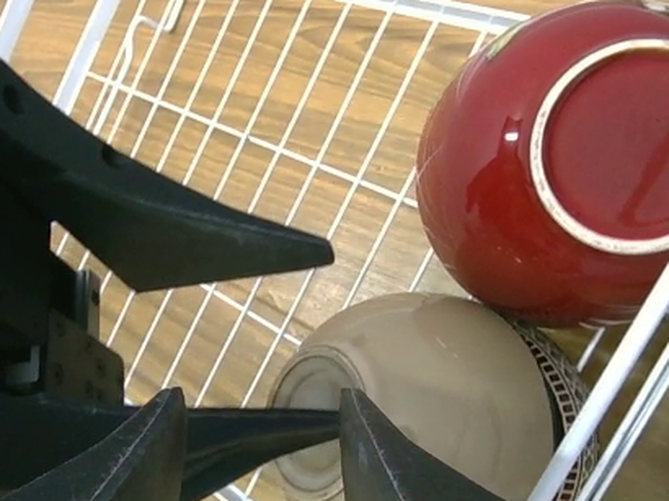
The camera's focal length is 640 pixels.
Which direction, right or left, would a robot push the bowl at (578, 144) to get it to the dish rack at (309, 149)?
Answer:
left
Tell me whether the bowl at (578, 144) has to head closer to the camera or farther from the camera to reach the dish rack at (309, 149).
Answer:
farther
